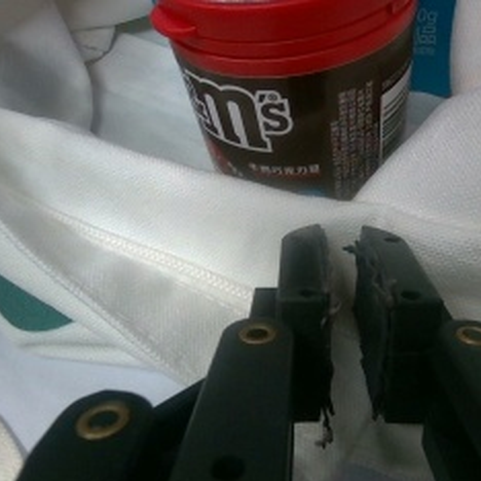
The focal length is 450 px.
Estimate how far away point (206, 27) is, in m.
0.091
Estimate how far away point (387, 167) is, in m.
0.114
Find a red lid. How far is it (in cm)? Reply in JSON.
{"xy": [233, 29], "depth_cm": 8.9}
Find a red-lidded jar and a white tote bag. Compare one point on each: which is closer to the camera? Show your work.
Red-lidded jar: at (294, 64), depth ≈ 9.4 cm
White tote bag: at (46, 204), depth ≈ 12.3 cm
Compare the depths: 9.4 < 12.3
Closer: red-lidded jar
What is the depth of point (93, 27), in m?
0.225
